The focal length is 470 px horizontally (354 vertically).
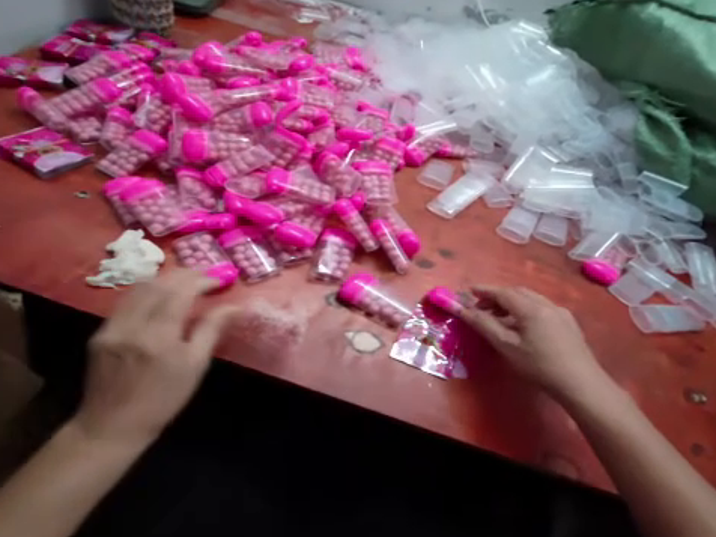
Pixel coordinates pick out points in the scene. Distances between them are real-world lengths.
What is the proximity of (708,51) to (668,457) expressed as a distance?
1.830 ft

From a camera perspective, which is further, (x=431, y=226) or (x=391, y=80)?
(x=391, y=80)

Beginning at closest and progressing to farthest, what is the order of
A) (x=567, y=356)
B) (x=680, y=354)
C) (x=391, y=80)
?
(x=567, y=356)
(x=680, y=354)
(x=391, y=80)

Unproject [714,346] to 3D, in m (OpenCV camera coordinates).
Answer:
(0.381, 0.107, 0.518)

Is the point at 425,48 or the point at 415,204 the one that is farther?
the point at 425,48

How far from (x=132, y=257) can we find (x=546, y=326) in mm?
338

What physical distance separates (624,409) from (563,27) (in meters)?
0.64

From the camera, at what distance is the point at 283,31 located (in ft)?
2.35

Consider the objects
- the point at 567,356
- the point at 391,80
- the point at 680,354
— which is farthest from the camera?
the point at 391,80

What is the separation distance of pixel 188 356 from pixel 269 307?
0.12 m

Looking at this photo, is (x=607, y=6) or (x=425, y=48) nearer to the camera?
(x=607, y=6)

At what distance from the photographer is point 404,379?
40.8cm

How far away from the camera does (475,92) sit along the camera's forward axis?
57.1 centimetres

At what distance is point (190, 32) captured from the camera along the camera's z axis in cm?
62.4

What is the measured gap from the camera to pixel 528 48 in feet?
2.04

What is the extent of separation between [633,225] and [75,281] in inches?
23.19

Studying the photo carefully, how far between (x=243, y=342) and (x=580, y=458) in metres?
0.29

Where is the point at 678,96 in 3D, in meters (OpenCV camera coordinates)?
(0.391, -0.277, 0.523)

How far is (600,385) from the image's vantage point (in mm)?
343

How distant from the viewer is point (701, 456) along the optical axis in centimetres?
43.8

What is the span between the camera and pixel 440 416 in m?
0.40

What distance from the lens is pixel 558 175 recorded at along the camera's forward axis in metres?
0.58

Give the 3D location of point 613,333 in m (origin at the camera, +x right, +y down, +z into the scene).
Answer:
(0.255, 0.083, 0.484)
